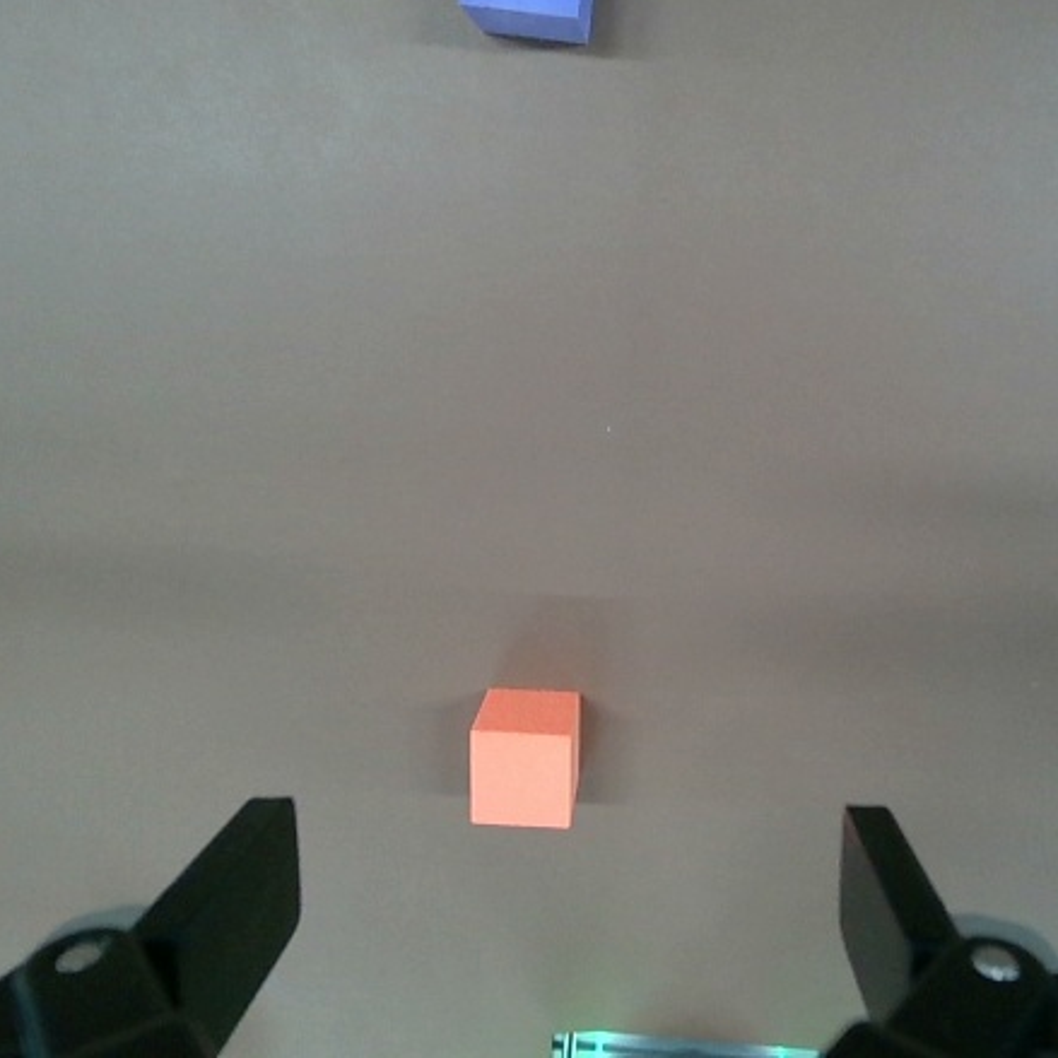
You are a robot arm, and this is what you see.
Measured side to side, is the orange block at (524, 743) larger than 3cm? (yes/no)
Yes.
